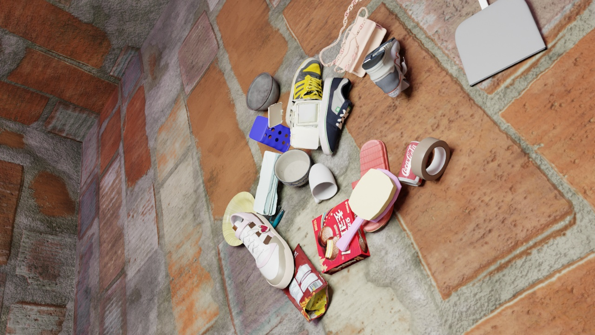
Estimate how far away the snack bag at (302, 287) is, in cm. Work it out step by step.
Edges: (292, 251), (329, 300)
Physical span parallel to the image plane: about 16.6 cm
Apparent span = sqrt((329 - 292)^2 + (300 - 251)^2) = 61 px
Focal length: about 430 px
Distance from the camera = focal length * physical span / apparent span = 430 * 16.6 / 61 = 117.0 cm
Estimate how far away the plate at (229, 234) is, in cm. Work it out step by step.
Edges: (247, 191), (228, 244)
Physical span parallel to the image plane: about 19.0 cm
Apparent span = sqrt((247 - 228)^2 + (244 - 191)^2) = 56 px
Distance from the camera = focal length * physical span / apparent span = 430 * 19.0 / 56 = 145.9 cm
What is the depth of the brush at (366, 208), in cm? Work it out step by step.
Edges: (391, 172), (337, 247)
Physical span parallel to the image plane: about 22.0 cm
Apparent span = sqrt((391 - 337)^2 + (247 - 172)^2) = 92 px
Distance from the camera = focal length * physical span / apparent span = 430 * 22.0 / 92 = 102.8 cm
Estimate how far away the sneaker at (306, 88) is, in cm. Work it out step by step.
Edges: (305, 59), (291, 126)
Physical span parallel to the image plane: about 21.2 cm
Apparent span = sqrt((305 - 291)^2 + (126 - 59)^2) = 68 px
Distance from the camera = focal length * physical span / apparent span = 430 * 21.2 / 68 = 134.1 cm
